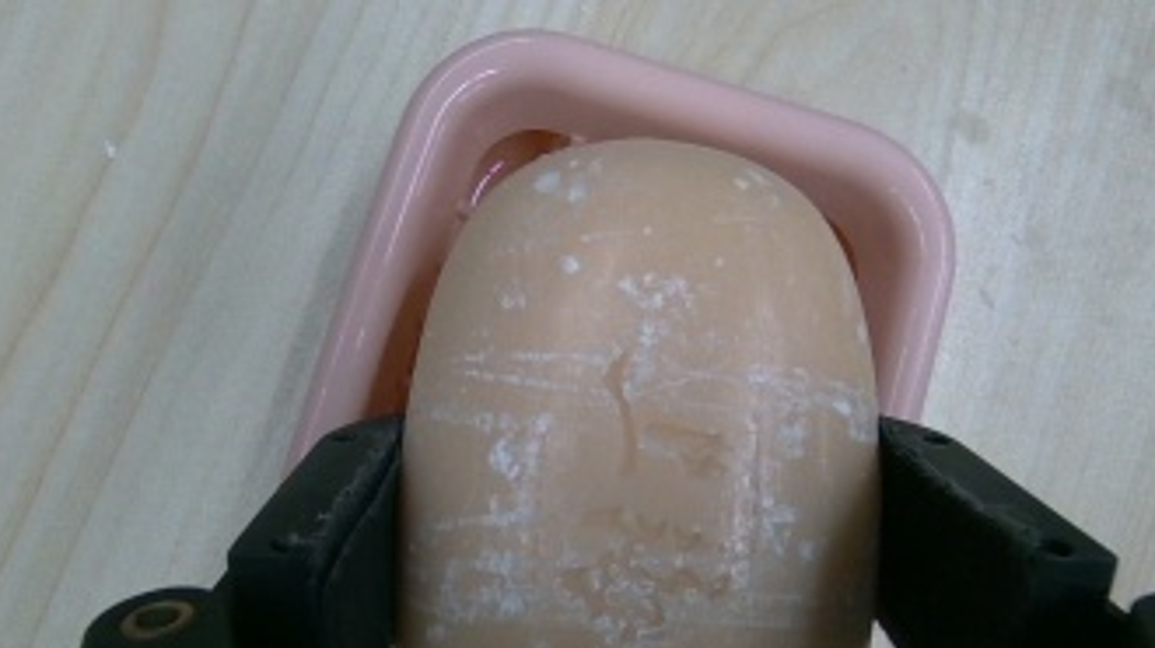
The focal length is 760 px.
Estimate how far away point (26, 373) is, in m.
0.140
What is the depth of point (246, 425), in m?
0.140
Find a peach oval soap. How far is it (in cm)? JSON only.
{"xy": [642, 432], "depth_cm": 7.6}
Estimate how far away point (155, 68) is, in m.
0.143
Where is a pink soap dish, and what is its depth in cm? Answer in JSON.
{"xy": [533, 92], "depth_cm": 11.5}
